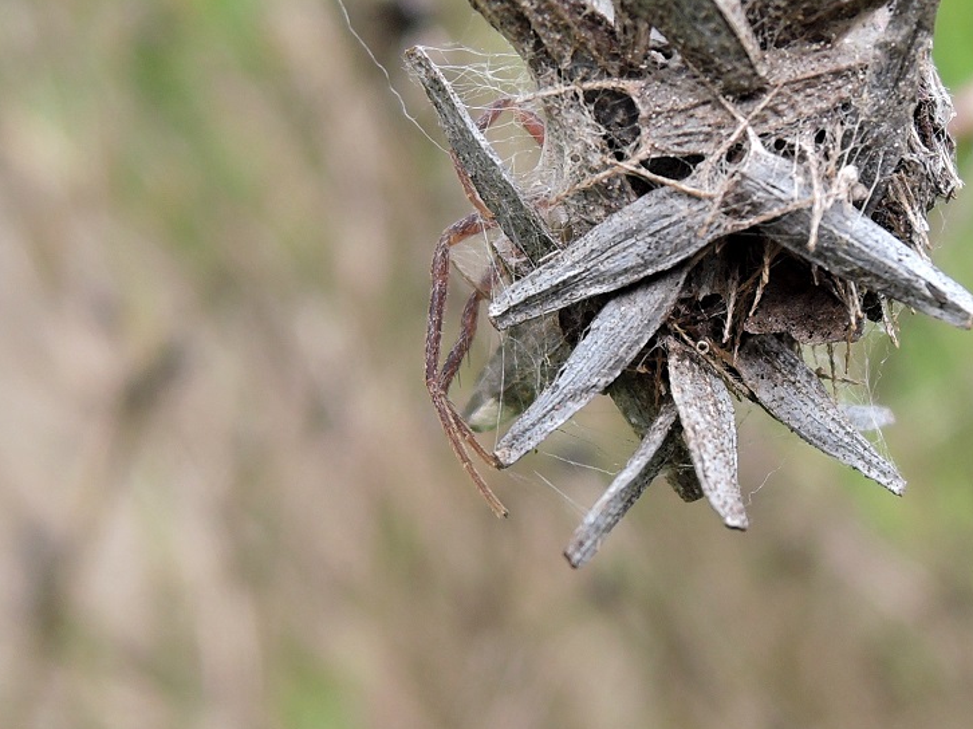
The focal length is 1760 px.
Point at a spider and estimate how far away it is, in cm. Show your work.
Pixel: (471, 307)
Edge pixels: (483, 109), (485, 501)
Size in pixels = √((485 − 483)² + (501 − 109)²) = 392 px
Physical size ≈ 1.6 cm
Distance from the camera = focal length × physical size ÷ size in pixels = 1760 × 1.6 ÷ 392 = 7.2 cm
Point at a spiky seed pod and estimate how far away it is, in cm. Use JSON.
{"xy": [694, 127], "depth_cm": 6.4}
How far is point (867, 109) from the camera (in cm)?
6.4
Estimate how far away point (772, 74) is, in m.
0.064
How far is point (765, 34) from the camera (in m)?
0.064
